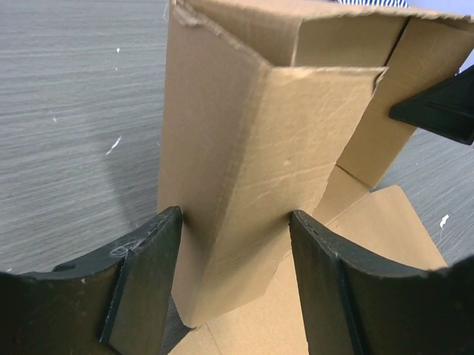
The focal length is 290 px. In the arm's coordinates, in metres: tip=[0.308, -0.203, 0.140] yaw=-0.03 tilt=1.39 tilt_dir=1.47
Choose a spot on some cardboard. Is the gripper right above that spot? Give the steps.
Cardboard: pixel (274, 80)
Spot straight below the gripper: (233, 211)
Offset right in the picture ≈ -0.018 m (measured parallel to the ground, though from here the point appears right of the landing spot)
Offset up in the picture ≈ 0.009 m
Picture right, in the arm's axes = (cos(yaw), sin(yaw)) = (cos(-0.03), sin(-0.03)) = (1.000, -0.030)
Picture up, in the arm's axes = (-sin(yaw), cos(yaw)) = (0.030, 1.000)
Move = offset right × picture right + offset up × picture up = -0.018 × (1.000, -0.030) + 0.009 × (0.030, 1.000) = (-0.018, 0.010) m
Goal = tip + move = (0.308, -0.203) + (-0.018, 0.010) = (0.290, -0.193) m
Length of the move = √((-0.018)² + 0.010²) = 0.021 m
Lined up (within 0.02 m)? 0.021 ≥ 0.02, so no
